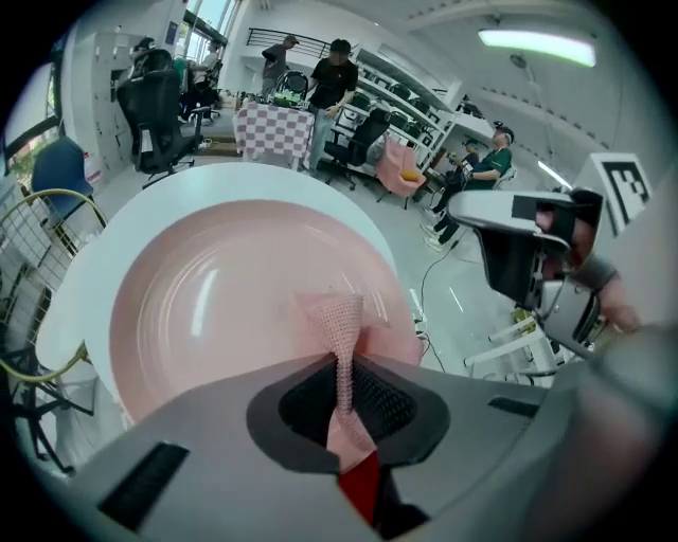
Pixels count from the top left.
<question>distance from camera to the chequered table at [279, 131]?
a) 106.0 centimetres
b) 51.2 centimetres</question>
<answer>a</answer>
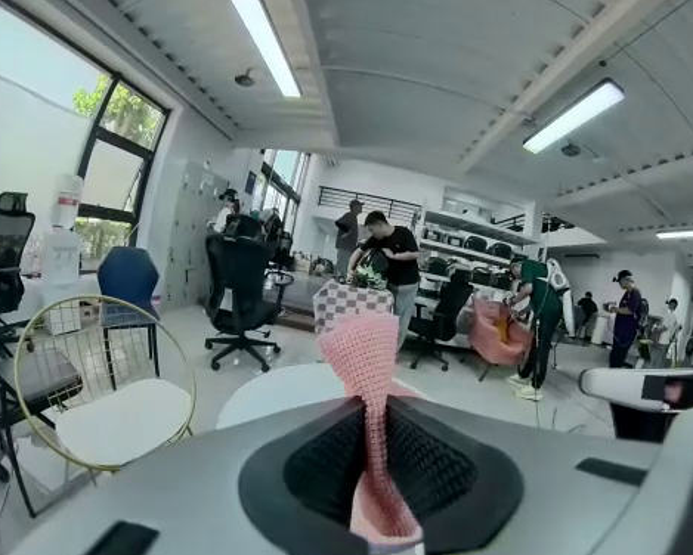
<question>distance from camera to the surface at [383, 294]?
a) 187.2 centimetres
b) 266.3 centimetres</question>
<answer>a</answer>
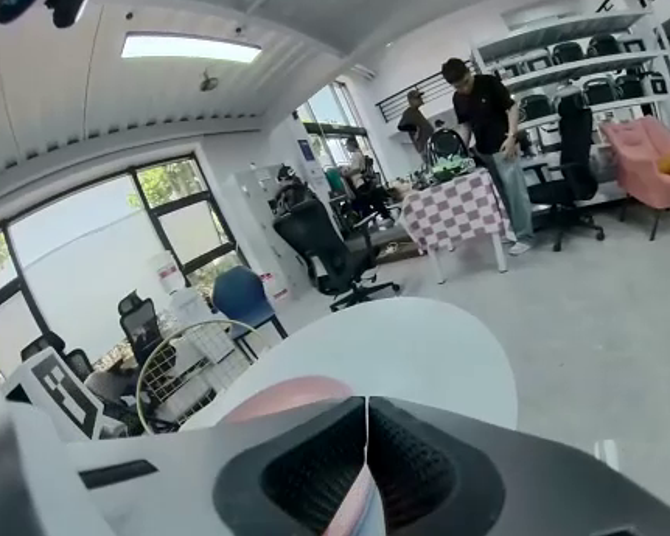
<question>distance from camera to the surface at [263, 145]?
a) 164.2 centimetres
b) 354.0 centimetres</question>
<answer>b</answer>
